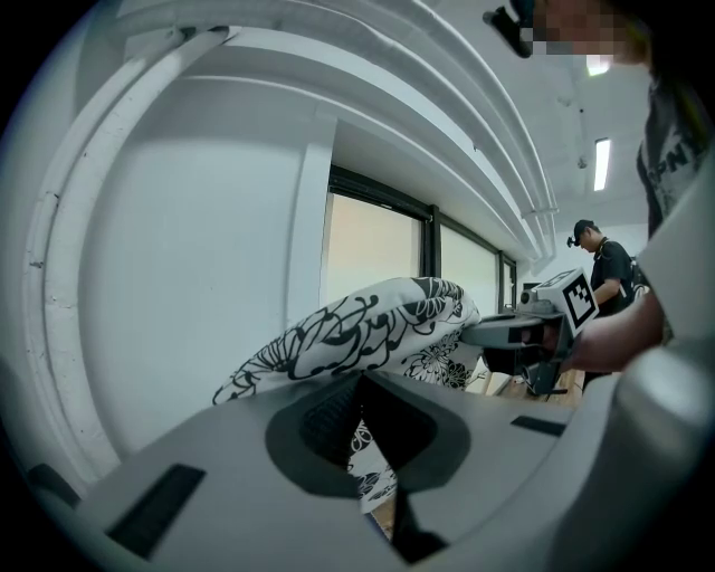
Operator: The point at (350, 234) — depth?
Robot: 91.6 centimeters
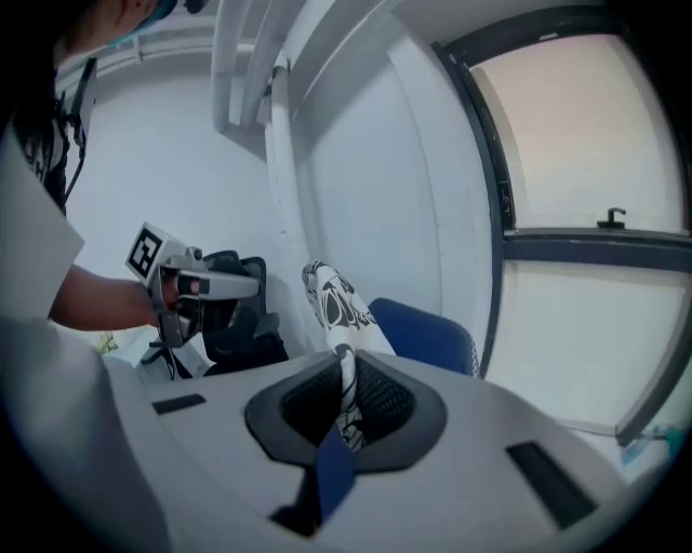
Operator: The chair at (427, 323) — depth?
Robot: 29.4 centimeters
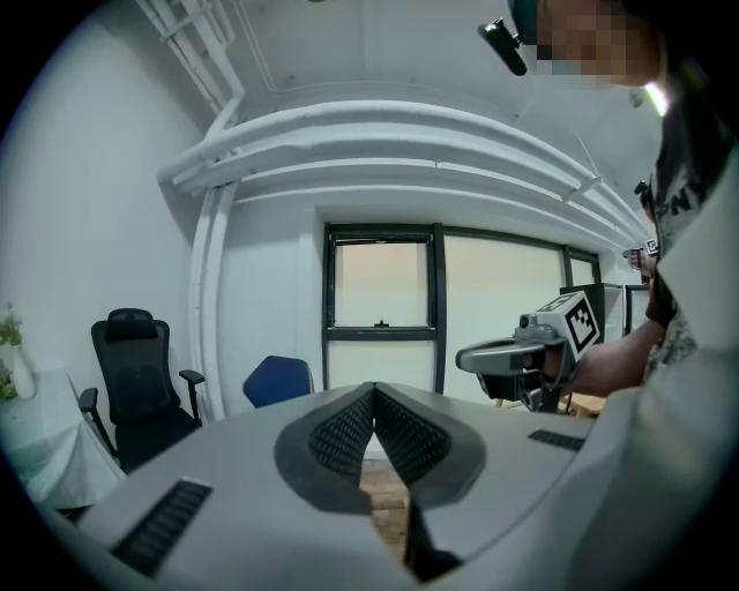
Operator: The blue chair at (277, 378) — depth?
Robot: 81.1 centimeters
